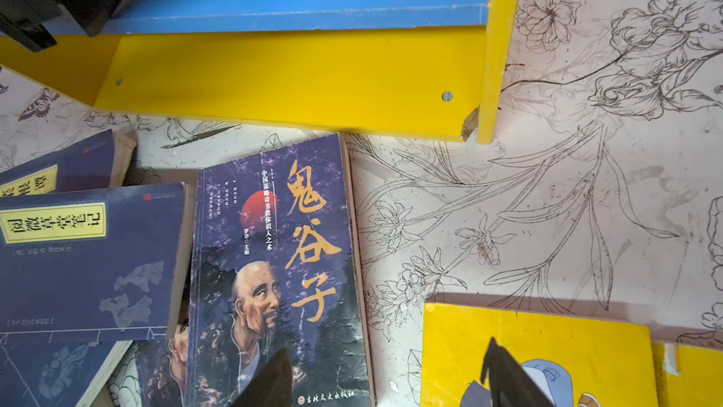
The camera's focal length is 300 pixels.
<question>So in this frame, is the gripper off to the right or the left of the dark portrait-cover paperback seen at <275, 281>?</question>
<answer>right</answer>
<question>The bright yellow cartoon-child paperback seen at <569, 351> left of the hand? Reply YES or NO.</question>
<answer>NO</answer>
<question>Taking the dark portrait-cover paperback seen at <275, 281> as the starting point, is the bright yellow cartoon-child paperback seen at <569, 351> up or down in the frame?</question>
<answer>down</answer>
